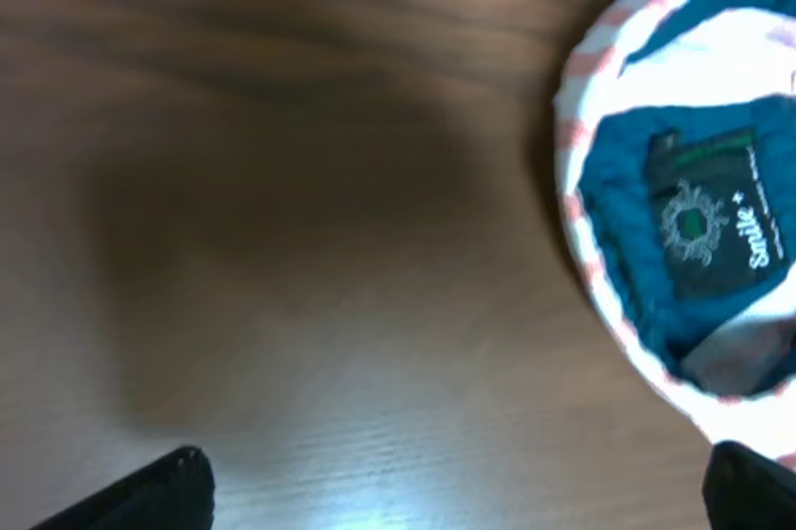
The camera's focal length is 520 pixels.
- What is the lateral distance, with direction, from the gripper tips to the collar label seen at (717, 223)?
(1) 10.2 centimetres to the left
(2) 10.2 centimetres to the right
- 2
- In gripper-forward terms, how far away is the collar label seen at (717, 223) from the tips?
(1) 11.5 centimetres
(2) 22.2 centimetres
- 1
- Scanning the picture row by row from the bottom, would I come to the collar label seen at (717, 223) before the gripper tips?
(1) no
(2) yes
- 1
